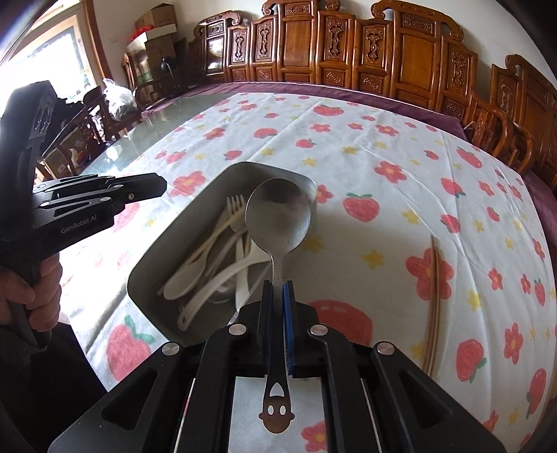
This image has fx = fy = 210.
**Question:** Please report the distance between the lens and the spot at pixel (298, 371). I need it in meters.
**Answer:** 0.066 meters

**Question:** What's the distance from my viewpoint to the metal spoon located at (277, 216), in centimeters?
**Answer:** 14.6 centimeters

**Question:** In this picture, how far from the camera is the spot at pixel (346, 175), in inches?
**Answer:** 12.0 inches

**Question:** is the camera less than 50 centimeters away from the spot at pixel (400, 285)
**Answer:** yes

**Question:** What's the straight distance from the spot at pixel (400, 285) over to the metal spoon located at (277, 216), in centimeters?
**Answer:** 15.3 centimeters

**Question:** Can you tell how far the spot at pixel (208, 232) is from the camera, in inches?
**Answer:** 10.3 inches

